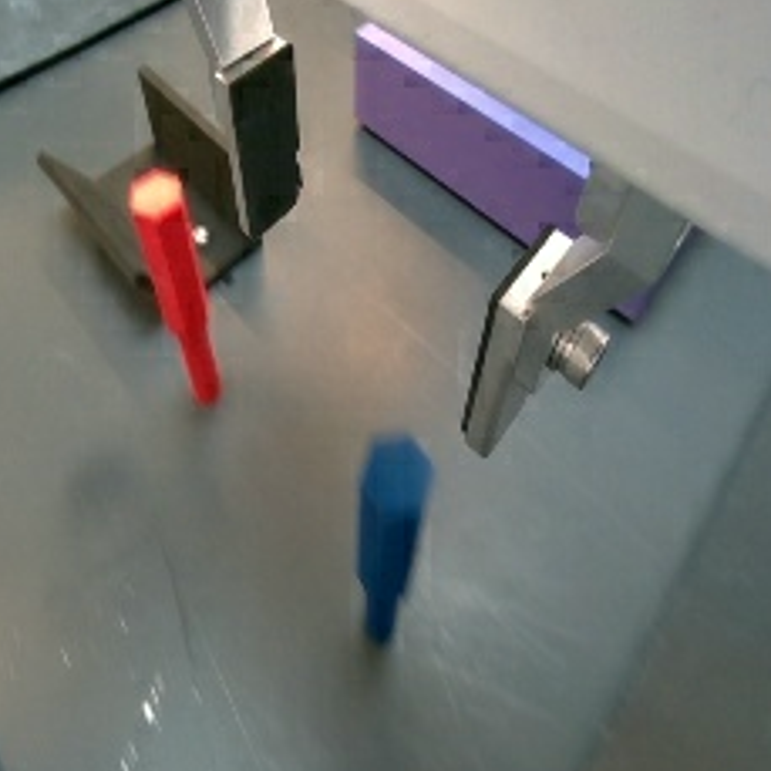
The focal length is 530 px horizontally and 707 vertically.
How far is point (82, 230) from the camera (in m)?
0.358
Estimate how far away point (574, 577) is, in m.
0.246
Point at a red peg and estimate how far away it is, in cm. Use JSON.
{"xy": [156, 203], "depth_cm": 21.3}
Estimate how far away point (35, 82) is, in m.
0.444
